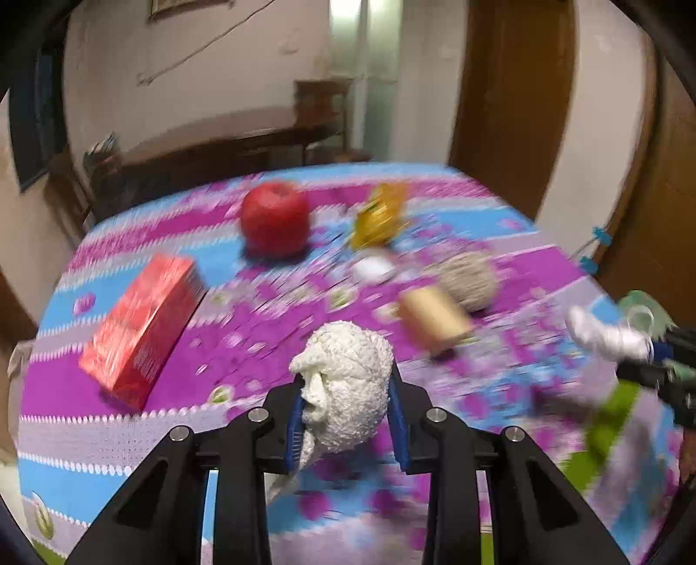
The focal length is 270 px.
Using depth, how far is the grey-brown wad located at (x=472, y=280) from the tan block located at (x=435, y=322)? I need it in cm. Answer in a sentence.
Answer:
I get 5.8 centimetres.
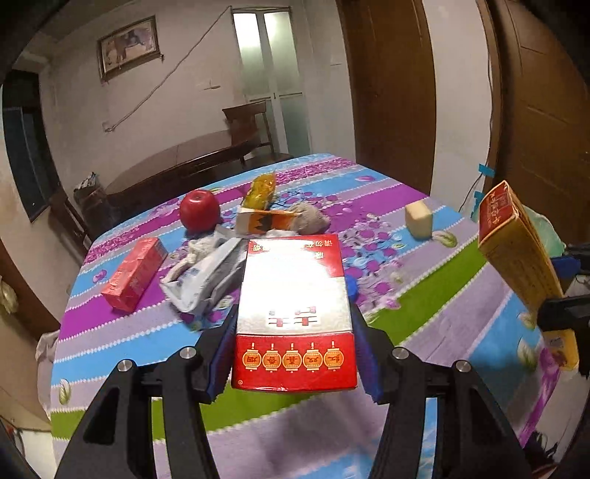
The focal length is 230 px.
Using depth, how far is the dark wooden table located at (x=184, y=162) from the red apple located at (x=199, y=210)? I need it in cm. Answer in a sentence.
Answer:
I get 74.3 centimetres.
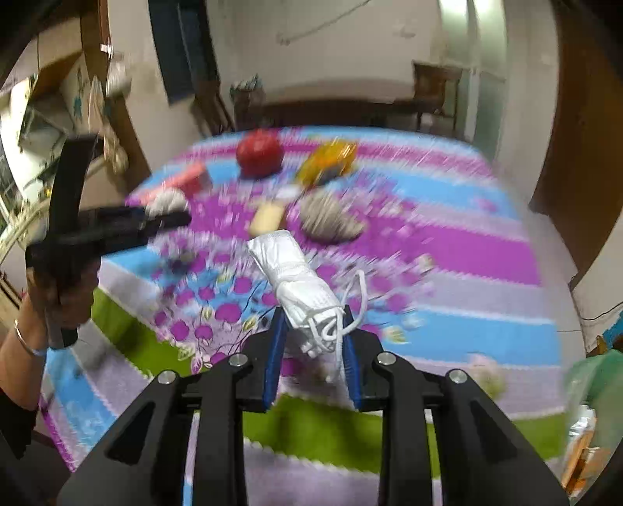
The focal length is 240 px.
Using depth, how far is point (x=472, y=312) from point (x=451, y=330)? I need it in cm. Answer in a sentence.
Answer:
I get 3.0 centimetres.
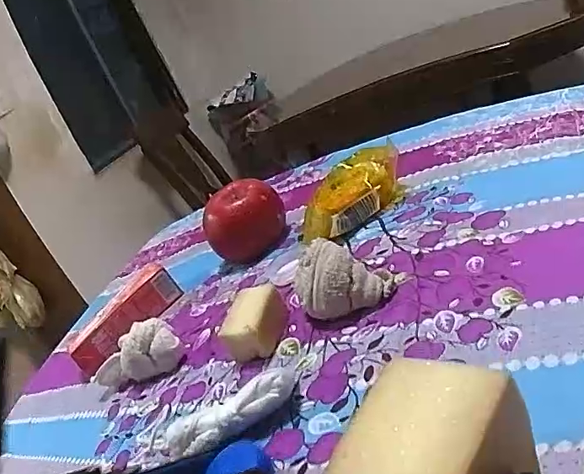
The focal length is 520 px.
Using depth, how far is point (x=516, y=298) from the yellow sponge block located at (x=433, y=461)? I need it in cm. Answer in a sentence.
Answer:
I get 17.8 centimetres.
